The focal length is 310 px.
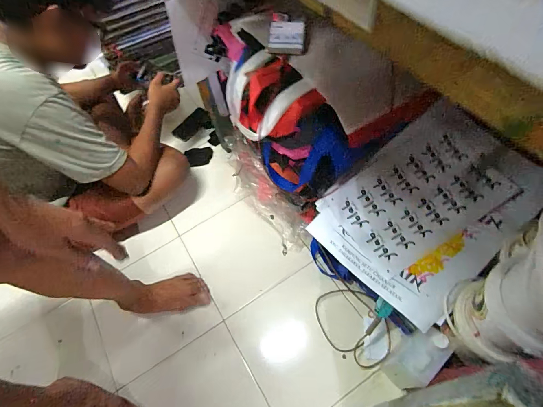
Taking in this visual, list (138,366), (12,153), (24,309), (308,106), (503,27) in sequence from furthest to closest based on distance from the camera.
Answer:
(24,309), (138,366), (12,153), (308,106), (503,27)

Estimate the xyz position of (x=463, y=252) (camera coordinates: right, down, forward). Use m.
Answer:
(0.357, 0.092, 0.567)

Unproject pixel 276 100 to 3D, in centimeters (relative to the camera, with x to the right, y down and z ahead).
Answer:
(0.9, -19.8, 59.3)

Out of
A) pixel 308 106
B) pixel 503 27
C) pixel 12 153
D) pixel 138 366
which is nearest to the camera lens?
pixel 503 27

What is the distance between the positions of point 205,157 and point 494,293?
0.941 m

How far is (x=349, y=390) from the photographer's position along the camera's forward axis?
2.238 ft

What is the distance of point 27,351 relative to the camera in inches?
31.20

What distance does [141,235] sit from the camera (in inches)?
38.05

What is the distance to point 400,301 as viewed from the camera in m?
0.537

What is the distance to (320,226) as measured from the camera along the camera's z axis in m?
0.669

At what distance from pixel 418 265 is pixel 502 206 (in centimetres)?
21.6

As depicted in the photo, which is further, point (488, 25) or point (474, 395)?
point (474, 395)

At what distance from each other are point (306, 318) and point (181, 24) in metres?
0.778

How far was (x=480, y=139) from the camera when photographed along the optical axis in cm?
64.3

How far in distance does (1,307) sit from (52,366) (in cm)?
26.4

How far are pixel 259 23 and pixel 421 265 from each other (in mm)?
618

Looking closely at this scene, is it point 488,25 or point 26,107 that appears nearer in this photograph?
point 488,25

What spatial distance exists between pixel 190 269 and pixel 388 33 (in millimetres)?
821

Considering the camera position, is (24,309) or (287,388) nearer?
(287,388)

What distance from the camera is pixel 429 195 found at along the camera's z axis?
0.643m

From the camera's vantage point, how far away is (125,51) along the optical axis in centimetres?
115.9

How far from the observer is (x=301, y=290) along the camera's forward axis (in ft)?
2.708

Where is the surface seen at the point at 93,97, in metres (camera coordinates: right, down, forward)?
(-0.604, -0.361, 1.045)
